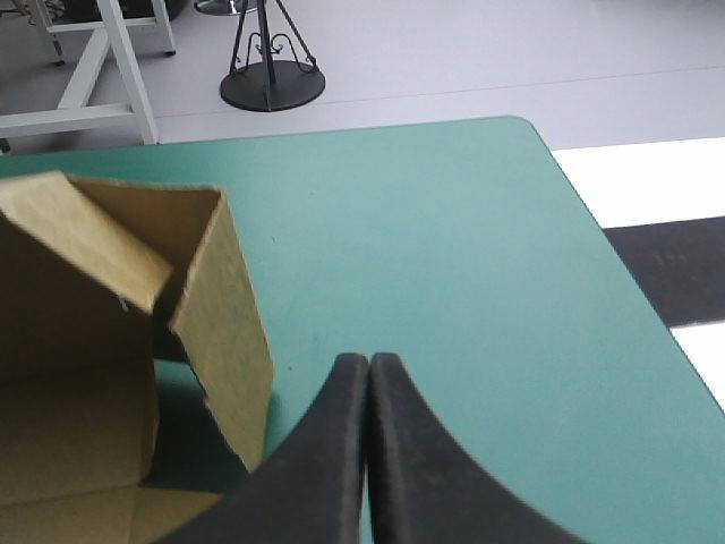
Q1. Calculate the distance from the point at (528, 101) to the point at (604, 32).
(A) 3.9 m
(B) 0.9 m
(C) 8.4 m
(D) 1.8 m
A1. B

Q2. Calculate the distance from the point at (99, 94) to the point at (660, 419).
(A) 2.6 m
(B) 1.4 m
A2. A

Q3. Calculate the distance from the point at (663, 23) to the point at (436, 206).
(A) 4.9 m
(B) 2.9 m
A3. B

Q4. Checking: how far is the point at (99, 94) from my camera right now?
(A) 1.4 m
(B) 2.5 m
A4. B

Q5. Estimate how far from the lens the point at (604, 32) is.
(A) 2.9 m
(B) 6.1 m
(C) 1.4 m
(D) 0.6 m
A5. A

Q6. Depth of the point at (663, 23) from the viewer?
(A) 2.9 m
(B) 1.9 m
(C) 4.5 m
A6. A

